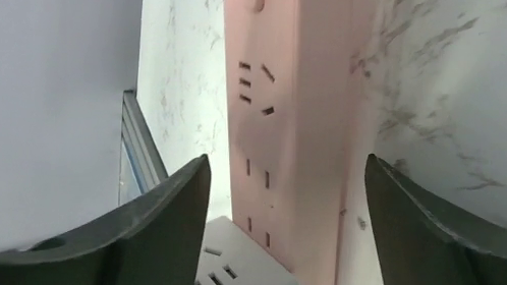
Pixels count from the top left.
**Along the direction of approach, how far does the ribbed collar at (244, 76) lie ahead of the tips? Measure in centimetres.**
not in the image

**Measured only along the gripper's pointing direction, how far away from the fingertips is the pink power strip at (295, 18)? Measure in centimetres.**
approximately 1.5 cm

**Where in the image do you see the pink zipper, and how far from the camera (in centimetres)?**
no pink zipper visible

